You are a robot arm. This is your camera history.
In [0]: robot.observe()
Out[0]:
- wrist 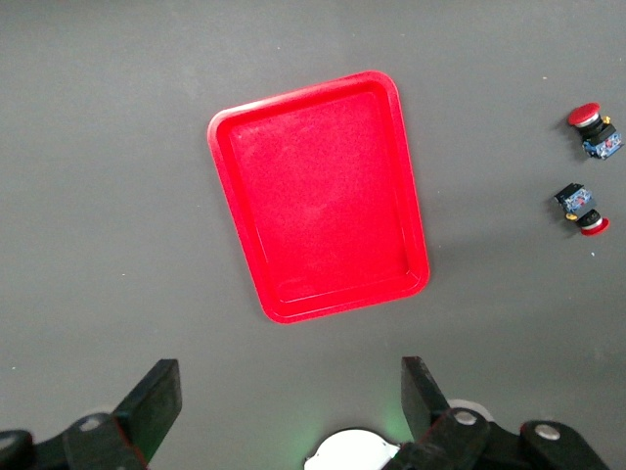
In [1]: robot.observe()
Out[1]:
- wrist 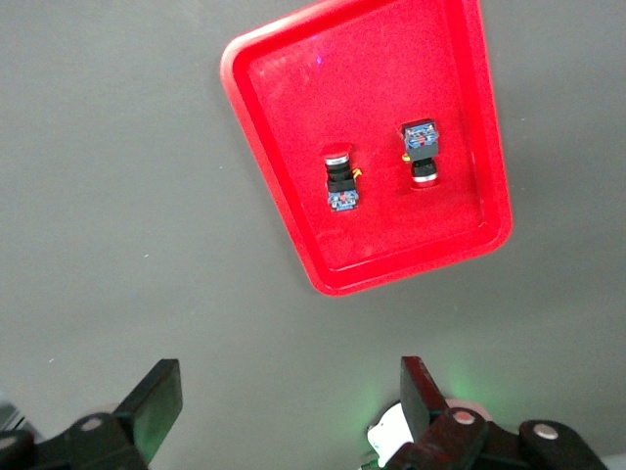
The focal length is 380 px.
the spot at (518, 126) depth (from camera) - 439 mm
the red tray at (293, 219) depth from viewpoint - 465 mm
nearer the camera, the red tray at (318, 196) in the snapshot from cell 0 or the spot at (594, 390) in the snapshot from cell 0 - The red tray at (318, 196) in the snapshot from cell 0
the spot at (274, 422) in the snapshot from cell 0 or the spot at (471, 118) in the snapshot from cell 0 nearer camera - The spot at (471, 118) in the snapshot from cell 0
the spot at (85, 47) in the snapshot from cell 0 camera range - 503 mm
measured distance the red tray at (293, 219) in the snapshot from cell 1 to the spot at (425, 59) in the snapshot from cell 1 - 232 mm
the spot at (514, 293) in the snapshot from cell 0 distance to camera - 618 mm
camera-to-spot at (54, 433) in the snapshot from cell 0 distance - 692 mm
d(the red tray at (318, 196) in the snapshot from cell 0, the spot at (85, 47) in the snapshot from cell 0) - 372 mm
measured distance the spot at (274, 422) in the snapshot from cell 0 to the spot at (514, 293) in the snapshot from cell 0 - 476 mm
